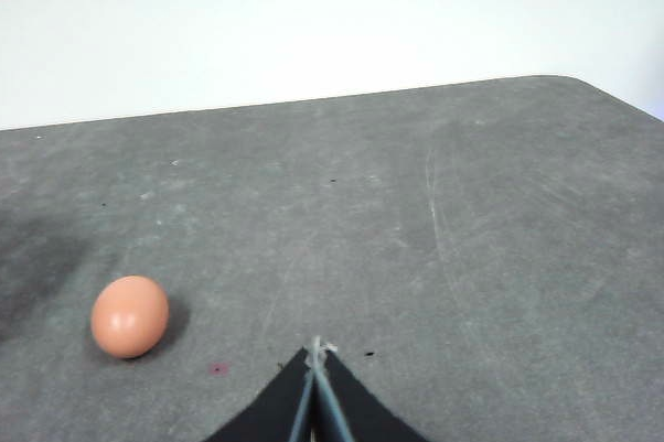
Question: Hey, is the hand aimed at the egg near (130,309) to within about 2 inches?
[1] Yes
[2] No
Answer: [2] No

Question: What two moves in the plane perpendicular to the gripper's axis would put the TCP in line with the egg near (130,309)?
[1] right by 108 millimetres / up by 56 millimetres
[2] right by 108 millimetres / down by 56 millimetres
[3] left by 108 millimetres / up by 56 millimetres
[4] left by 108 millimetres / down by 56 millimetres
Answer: [4] left by 108 millimetres / down by 56 millimetres

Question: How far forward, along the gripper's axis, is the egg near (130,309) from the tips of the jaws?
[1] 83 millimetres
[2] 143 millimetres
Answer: [2] 143 millimetres

